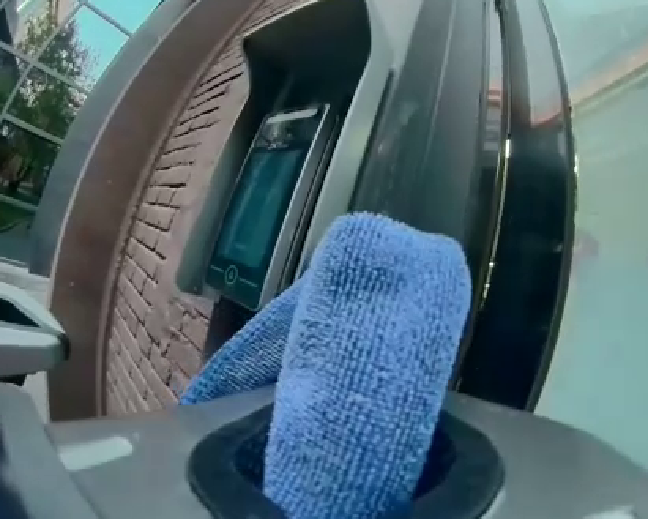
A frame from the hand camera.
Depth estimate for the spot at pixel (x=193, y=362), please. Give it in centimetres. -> 41.1 cm
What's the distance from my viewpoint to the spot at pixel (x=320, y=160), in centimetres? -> 15.8 cm
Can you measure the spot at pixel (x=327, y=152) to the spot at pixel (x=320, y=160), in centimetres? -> 0.8 cm
